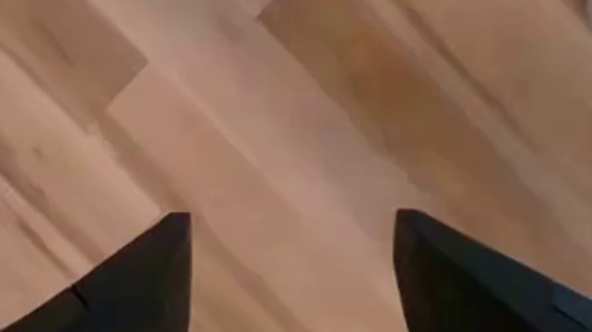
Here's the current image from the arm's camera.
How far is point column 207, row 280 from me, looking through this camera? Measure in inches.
About 10.6 inches
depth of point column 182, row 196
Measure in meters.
About 0.260 meters
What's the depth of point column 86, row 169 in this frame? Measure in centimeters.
About 25.8 centimeters
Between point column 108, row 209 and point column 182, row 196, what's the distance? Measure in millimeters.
About 35 millimeters
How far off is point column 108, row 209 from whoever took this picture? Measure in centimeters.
About 26.3 centimeters
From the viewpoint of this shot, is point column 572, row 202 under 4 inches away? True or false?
False
